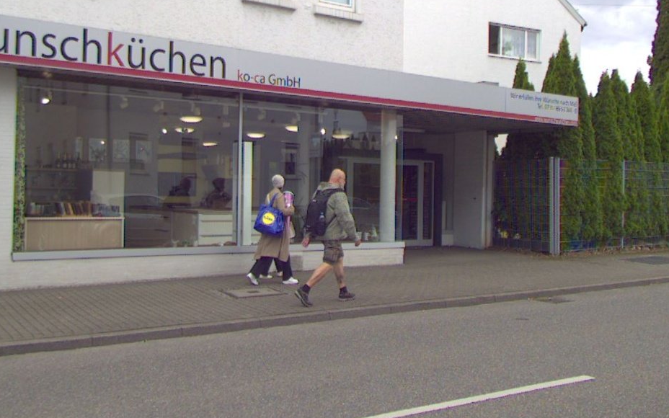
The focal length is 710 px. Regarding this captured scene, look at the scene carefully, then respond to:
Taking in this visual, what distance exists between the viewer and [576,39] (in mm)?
35028

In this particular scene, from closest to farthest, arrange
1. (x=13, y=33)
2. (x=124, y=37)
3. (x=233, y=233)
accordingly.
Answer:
(x=13, y=33)
(x=124, y=37)
(x=233, y=233)

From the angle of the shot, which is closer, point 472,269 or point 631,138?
point 472,269

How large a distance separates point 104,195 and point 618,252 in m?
11.0

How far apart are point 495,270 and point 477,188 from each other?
544 centimetres

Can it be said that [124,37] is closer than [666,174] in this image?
Yes

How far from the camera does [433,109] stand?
14394mm

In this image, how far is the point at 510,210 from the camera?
57.1 feet

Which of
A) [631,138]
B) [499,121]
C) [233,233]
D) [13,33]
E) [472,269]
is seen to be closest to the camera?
[13,33]

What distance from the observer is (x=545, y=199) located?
54.2ft

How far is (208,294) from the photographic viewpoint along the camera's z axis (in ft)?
31.2

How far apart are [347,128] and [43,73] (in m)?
10.8

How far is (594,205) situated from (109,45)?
1200 centimetres

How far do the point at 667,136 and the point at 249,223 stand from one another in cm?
1374

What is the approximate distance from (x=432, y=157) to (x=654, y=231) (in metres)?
6.12

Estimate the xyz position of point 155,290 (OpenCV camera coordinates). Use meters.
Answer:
(-2.47, 1.07, 9.64)

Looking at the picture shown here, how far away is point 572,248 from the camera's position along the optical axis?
1646cm

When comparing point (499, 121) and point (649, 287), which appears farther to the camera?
point (499, 121)

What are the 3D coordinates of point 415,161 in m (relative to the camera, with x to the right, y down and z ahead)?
(2.02, -1.16, 18.11)

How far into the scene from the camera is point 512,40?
3353cm

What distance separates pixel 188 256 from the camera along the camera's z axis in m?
11.1

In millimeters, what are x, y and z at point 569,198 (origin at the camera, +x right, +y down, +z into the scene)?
(5340, -242, 16633)

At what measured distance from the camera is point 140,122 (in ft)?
51.8
